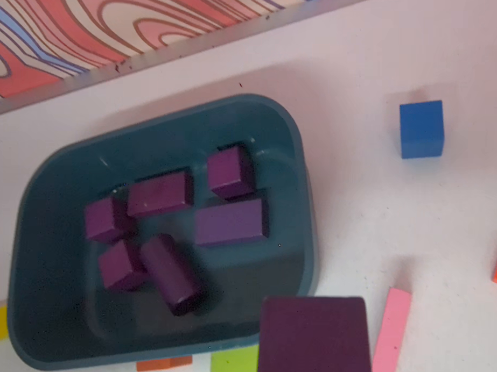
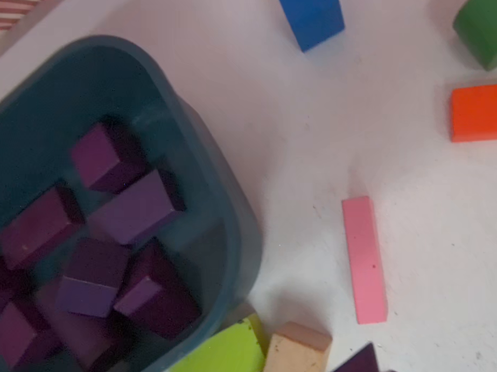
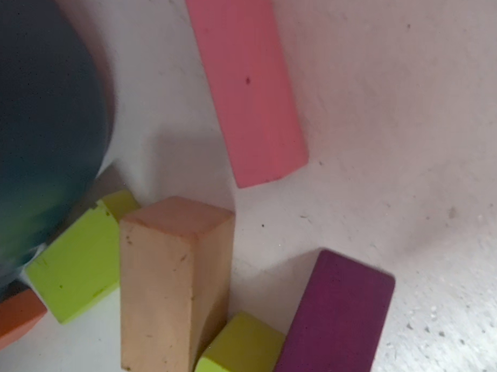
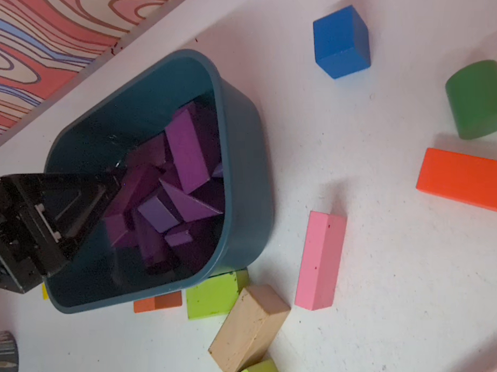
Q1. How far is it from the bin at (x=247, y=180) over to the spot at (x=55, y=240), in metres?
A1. 0.146 metres

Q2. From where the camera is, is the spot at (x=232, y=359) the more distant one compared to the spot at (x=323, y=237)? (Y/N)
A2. Y

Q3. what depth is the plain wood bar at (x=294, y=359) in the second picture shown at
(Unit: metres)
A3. 0.183 metres

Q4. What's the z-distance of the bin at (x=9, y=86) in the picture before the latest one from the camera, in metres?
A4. 0.112 metres

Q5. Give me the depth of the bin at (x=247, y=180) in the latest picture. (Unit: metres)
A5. 0.272 metres

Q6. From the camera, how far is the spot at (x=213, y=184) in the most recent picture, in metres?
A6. 0.308 metres

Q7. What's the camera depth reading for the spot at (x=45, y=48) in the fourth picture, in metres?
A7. 0.534 metres

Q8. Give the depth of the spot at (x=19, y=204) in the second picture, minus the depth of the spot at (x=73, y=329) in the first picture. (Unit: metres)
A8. -0.045 metres

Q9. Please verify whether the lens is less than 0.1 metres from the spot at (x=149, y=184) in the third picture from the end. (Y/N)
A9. N

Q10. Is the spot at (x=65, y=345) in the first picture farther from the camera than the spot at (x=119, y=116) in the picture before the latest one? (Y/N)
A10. Y

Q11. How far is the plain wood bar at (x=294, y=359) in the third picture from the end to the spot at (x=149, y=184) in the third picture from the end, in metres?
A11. 0.137 metres

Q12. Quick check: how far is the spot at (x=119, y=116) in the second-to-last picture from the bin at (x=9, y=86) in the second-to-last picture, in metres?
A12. 0.050 metres

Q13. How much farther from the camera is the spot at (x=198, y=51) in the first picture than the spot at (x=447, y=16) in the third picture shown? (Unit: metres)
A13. 0.323 metres

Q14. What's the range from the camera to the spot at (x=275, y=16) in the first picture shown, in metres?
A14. 0.396 metres

